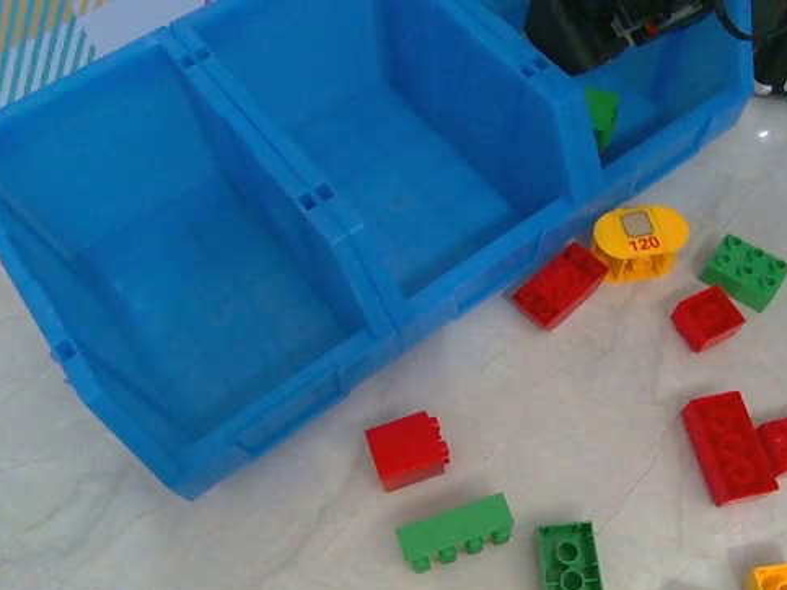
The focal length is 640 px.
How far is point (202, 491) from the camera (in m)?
0.363
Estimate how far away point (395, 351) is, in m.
0.388
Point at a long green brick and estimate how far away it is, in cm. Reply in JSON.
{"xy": [439, 537], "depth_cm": 35.0}
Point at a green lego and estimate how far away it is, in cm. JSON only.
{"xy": [742, 269], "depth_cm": 42.2}
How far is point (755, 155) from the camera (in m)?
0.487
